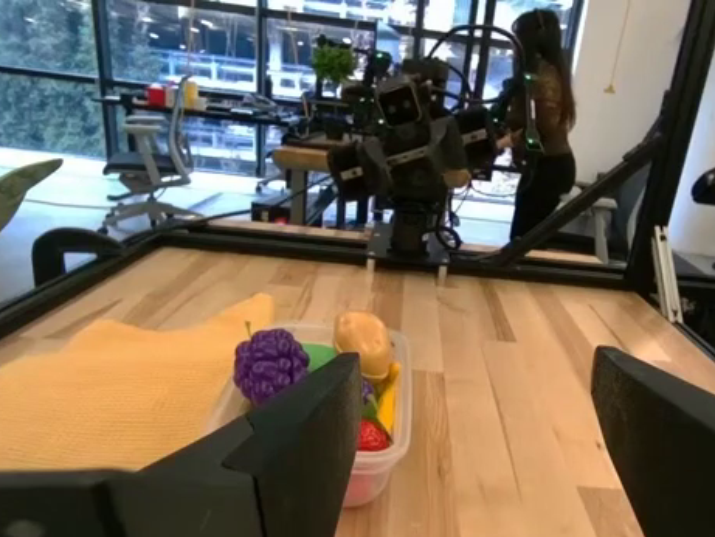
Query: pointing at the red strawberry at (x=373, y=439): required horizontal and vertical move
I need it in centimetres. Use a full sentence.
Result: Relative to where the gripper currently aims, the red strawberry at (x=373, y=439) lies 4.4 centimeters left and 13.4 centimeters down.
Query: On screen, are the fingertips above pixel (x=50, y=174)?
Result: No.
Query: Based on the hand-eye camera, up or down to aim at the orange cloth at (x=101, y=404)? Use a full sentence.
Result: To point right at the orange cloth at (x=101, y=404), the image-frame shift for the gripper is down.
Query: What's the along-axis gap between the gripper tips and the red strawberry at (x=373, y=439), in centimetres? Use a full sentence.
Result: Along where the gripper points, the separation between its tips and the red strawberry at (x=373, y=439) is 15.4 centimeters.
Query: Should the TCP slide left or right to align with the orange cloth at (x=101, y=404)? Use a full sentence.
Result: To line up with the orange cloth at (x=101, y=404), the gripper must shift left.
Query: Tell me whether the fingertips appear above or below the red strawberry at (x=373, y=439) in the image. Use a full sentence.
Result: In the image, the fingertips are above the red strawberry at (x=373, y=439).
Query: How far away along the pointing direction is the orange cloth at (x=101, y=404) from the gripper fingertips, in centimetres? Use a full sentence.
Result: Counting only the direction the gripper points, the orange cloth at (x=101, y=404) is ahead of the jaw tips by 19.3 centimeters.
